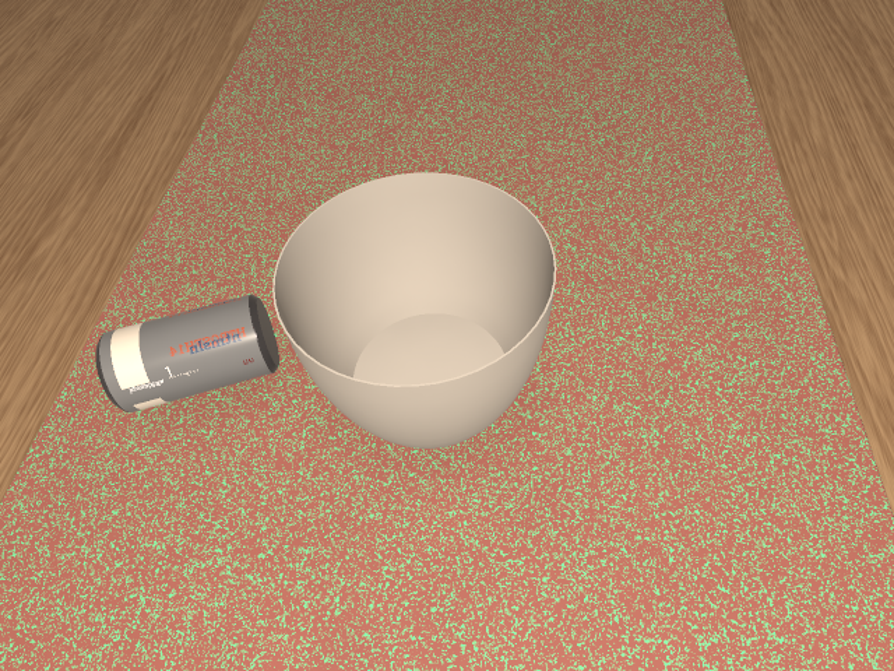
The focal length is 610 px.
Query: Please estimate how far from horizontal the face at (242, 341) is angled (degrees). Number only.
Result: 43
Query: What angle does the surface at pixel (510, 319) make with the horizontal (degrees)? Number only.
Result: 71
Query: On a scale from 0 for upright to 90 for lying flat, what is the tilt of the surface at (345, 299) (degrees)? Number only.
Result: 14
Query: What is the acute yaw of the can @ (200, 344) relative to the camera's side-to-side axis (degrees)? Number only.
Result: 17
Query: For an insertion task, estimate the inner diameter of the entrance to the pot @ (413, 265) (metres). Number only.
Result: 0.178
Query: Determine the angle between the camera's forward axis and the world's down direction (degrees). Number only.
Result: 36
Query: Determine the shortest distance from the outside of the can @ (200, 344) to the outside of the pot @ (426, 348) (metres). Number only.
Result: 0.040
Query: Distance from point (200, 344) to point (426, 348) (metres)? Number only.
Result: 0.177
